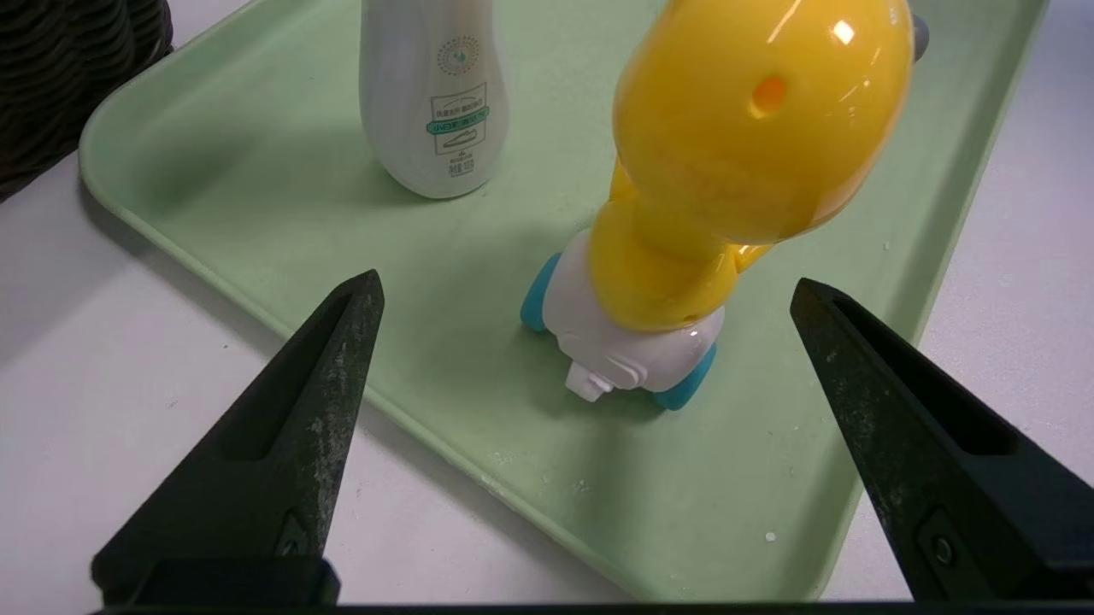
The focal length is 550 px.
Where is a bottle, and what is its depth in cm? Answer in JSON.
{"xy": [435, 94], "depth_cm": 15.0}
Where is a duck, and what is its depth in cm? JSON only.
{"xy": [751, 129], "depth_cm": 8.5}
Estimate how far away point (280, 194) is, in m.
0.189
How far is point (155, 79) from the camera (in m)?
0.190
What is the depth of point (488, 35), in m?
0.143
